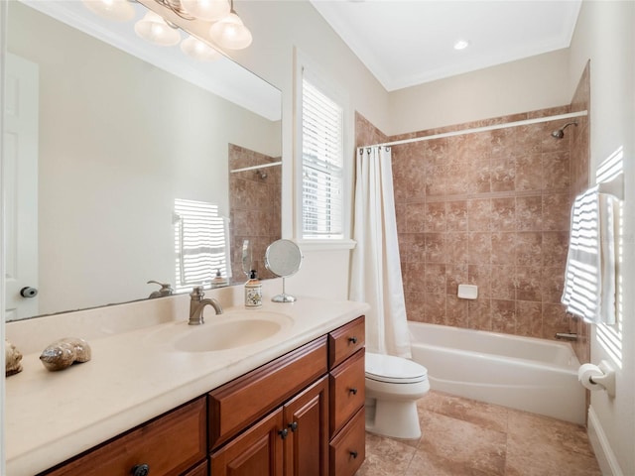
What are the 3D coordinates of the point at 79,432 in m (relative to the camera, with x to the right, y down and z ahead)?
(-0.39, 0.32, 0.52)

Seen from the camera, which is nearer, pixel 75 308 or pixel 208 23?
pixel 75 308

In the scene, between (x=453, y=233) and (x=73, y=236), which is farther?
(x=453, y=233)

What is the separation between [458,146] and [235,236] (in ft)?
7.98

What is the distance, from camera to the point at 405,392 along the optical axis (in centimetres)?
183

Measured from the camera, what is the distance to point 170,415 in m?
0.67

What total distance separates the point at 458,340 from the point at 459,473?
147cm

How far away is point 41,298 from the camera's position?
908mm

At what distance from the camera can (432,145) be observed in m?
3.13

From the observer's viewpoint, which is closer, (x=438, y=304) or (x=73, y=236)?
(x=73, y=236)

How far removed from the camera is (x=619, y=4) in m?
1.38

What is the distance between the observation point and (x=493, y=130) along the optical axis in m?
2.85

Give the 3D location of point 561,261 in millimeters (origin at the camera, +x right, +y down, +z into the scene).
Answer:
(2010, 192, 2607)

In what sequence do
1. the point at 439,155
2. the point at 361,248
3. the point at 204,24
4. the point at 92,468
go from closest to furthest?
the point at 92,468 → the point at 204,24 → the point at 361,248 → the point at 439,155

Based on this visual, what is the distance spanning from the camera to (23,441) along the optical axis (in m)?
0.48

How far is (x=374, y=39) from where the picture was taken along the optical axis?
8.48 feet

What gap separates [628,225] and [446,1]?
72.7 inches

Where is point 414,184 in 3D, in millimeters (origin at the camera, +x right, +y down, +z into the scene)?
(988, -542, 3229)

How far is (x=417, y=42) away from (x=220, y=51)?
1.90 m

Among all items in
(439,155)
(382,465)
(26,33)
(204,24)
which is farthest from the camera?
(439,155)

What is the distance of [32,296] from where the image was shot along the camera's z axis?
0.89 m

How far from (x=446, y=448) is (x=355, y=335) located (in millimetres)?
1038

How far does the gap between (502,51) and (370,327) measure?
2.67 meters
